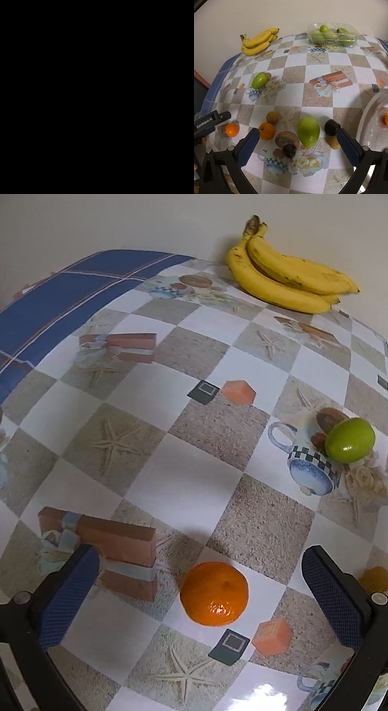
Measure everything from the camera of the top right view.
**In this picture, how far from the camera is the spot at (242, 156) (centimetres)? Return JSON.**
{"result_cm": 6.0}

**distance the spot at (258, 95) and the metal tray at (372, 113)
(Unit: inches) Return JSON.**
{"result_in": 11.3}

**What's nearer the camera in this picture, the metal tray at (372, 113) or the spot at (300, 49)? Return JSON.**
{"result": "metal tray at (372, 113)"}

